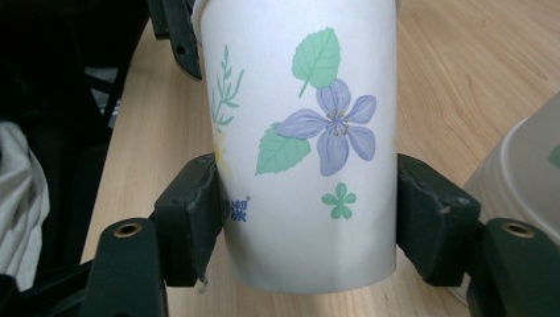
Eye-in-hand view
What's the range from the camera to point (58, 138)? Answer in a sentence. Point (58, 138) sits about 31.8cm away.
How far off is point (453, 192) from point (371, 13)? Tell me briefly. Estimated: 4.8cm.
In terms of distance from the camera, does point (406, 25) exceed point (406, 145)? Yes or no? yes
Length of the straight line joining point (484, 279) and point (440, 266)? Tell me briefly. ~0.9cm
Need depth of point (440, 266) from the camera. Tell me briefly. 6.9cm.
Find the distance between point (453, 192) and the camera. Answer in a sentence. The depth is 7.0cm.
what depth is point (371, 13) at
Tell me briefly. About 6.9cm from the camera.
